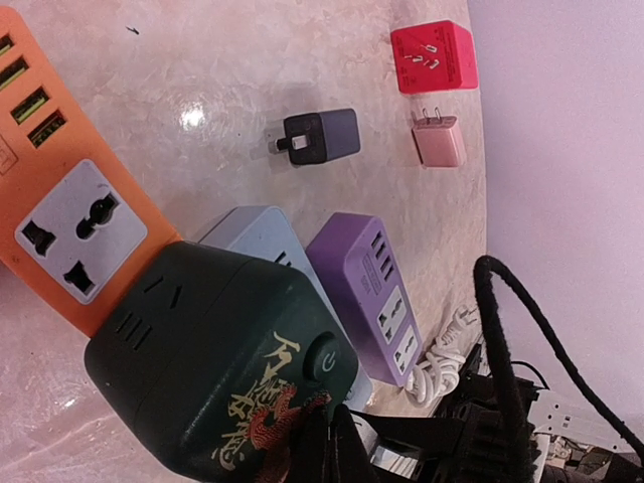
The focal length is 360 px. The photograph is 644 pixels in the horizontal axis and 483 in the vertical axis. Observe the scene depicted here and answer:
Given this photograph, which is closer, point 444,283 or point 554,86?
point 444,283

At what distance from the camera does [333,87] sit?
225mm

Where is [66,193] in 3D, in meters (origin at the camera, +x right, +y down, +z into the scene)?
(-0.076, -0.014, 0.087)

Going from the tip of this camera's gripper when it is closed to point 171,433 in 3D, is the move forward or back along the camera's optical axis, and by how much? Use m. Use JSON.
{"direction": "back", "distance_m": 0.033}

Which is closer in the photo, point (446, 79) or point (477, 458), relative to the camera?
point (477, 458)

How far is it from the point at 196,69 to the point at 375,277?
162 mm

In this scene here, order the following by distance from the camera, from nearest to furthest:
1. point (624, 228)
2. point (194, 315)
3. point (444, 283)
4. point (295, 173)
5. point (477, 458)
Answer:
point (194, 315) → point (477, 458) → point (295, 173) → point (444, 283) → point (624, 228)

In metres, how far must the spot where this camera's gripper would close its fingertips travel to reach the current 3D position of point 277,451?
0.02

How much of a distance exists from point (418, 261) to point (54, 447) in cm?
33.5

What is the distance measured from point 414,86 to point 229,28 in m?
0.18

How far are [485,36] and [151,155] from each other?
2.043 feet

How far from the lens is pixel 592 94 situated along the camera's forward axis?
44.2 centimetres

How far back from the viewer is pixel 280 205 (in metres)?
0.20

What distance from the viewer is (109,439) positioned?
4.94 inches

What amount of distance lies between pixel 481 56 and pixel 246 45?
0.55 meters

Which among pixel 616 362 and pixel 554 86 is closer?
pixel 554 86

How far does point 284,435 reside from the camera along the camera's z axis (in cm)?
8.2

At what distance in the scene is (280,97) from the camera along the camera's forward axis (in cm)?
18.9

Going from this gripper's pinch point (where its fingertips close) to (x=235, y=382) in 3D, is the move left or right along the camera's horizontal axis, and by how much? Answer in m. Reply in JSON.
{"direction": "left", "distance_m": 0.019}

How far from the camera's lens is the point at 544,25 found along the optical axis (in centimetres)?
45.0

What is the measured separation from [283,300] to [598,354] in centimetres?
79.7

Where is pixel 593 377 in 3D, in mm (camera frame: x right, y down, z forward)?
(592, 298, 584)

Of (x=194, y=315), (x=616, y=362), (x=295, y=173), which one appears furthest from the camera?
(x=616, y=362)

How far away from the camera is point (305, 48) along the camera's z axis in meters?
0.20

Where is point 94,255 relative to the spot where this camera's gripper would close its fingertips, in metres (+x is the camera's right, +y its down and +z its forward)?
(-0.073, -0.047, 0.001)

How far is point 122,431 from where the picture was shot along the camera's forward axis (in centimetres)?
13.1

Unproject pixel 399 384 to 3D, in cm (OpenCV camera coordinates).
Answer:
(6.6, 12.2, 28.3)
